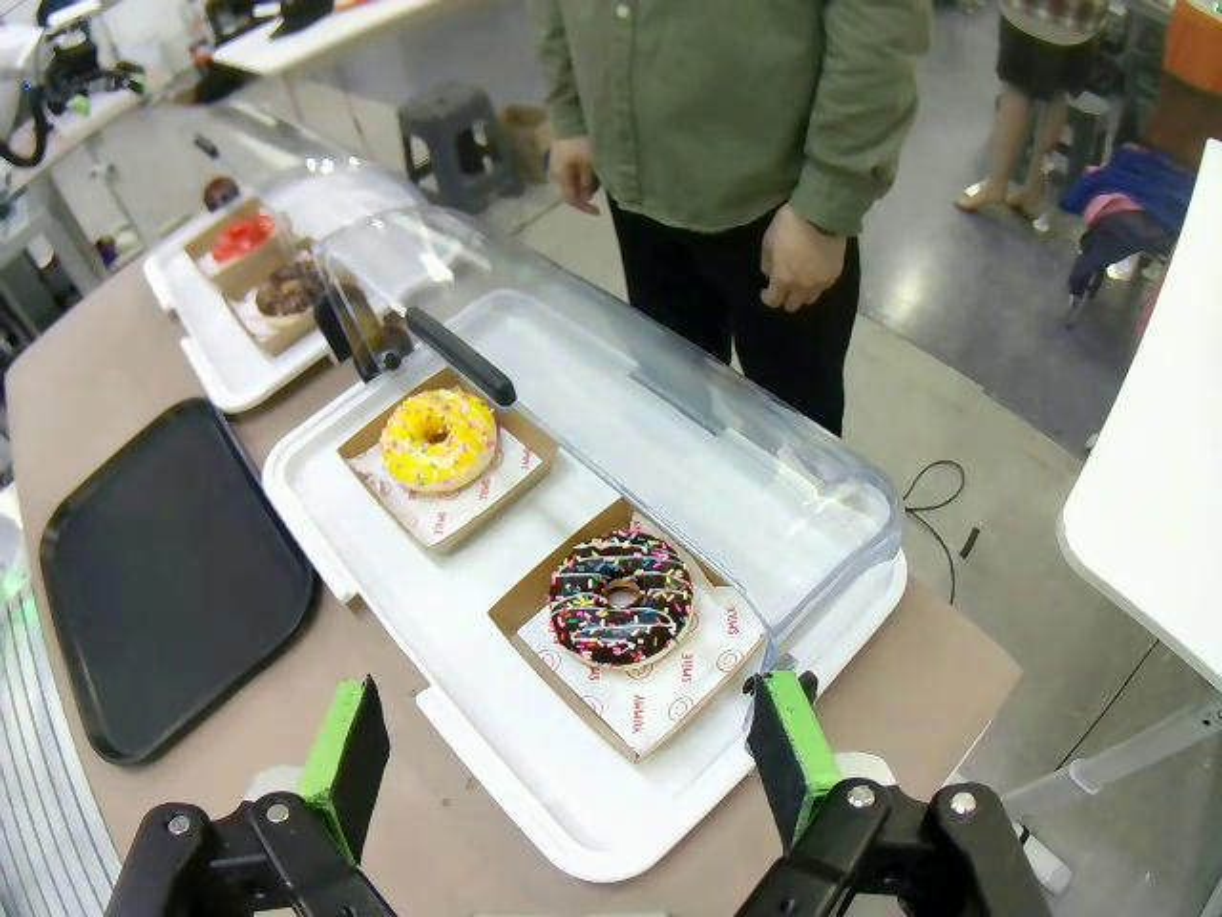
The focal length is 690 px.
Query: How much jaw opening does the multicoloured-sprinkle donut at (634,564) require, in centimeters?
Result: roughly 8.8 cm
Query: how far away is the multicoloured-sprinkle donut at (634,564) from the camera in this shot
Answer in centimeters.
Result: roughly 43.1 cm
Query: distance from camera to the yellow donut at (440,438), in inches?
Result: roughly 20.9 in
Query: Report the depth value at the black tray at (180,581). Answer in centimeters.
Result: roughly 51.5 cm
